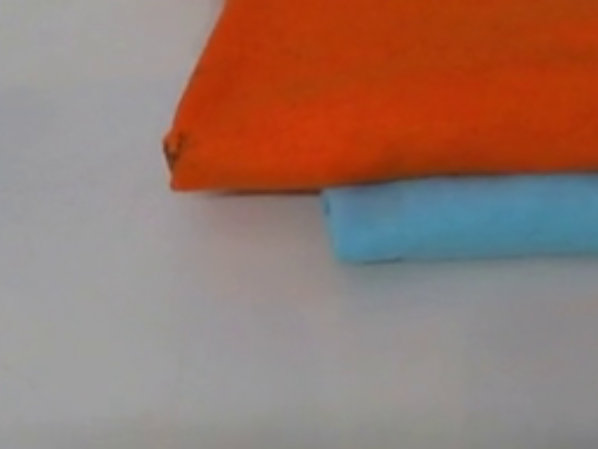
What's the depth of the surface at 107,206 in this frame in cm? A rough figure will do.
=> 26 centimetres
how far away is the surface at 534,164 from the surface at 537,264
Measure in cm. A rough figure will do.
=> 3 centimetres
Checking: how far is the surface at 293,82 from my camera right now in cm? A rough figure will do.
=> 23 centimetres
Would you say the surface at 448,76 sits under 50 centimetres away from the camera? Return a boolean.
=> true
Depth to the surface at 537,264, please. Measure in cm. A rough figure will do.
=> 22 centimetres
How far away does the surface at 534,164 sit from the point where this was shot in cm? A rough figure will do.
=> 21 centimetres
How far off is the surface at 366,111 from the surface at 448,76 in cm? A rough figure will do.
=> 2 centimetres
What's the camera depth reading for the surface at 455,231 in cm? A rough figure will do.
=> 22 centimetres
